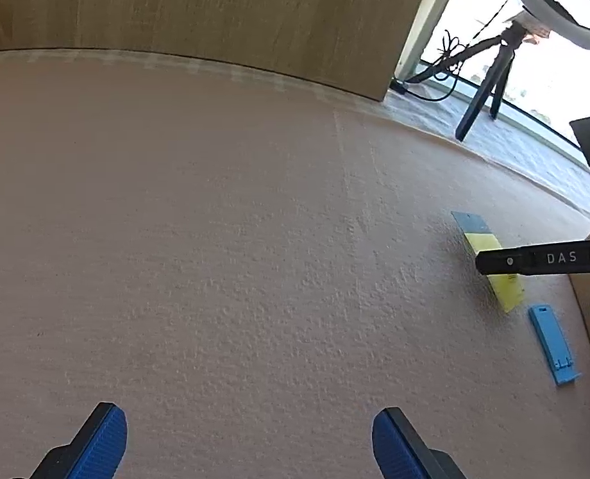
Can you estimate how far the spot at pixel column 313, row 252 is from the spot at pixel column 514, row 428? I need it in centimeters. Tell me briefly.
Somewhere around 19.4 cm.
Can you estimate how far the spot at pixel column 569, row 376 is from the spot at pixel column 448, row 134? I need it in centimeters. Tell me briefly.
Somewhere around 32.2 cm.
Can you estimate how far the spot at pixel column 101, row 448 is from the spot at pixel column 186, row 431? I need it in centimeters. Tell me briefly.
Somewhere around 9.7 cm.
